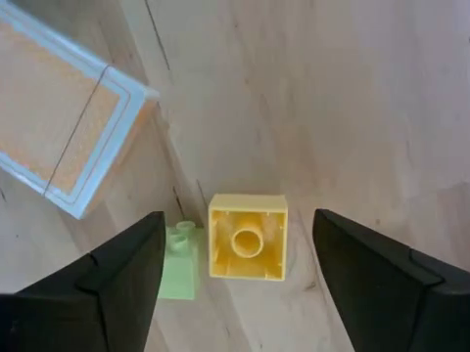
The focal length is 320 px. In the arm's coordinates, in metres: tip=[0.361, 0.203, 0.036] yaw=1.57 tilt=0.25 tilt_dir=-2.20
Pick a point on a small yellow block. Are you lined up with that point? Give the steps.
Small yellow block: pixel (247, 238)
Spot straight below the gripper: (251, 209)
Gap right in the picture ≈ -0.002 m
Gap up in the picture ≈ -0.012 m
Picture right, in the arm's axes = (cos(yaw), sin(yaw)) = (cos(1.57), sin(1.57)) = (0.001, 1.000)
Picture up, in the arm's axes = (-sin(yaw), cos(yaw)) = (-1.000, 0.001)
Move = gap right × picture right + gap up × picture up = -0.002 × (0.001, 1.000) + (-0.012) × (-1.000, 0.001) = (0.012, -0.002) m
Goal = tip + move = (0.361, 0.203) + (0.012, -0.002) = (0.373, 0.201) m
Length of the move = √(0.012² + (-0.002)²) = 0.012 m
Lined up (within 0.02 m)? 0.012 < 0.02, so yes
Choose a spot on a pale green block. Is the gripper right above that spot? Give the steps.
Pale green block: pixel (179, 269)
Spot straight below the gripper: (251, 209)
Gap right in the picture ≈ -0.028 m
Gap up in the picture ≈ -0.024 m
Picture right, in the arm's axes = (cos(yaw), sin(yaw)) = (cos(1.57), sin(1.57)) = (0.001, 1.000)
Picture up, in the arm's axes = (-sin(yaw), cos(yaw)) = (-1.000, 0.001)
Move = gap right × picture right + gap up × picture up = -0.028 × (0.001, 1.000) + (-0.024) × (-1.000, 0.001) = (0.024, -0.028) m
Goal = tip + move = (0.361, 0.203) + (0.024, -0.028) = (0.385, 0.175) m
Length of the move = √(0.024² + (-0.028)²) = 0.037 m
Lined up (within 0.02 m)? 0.037 ≥ 0.02, so no
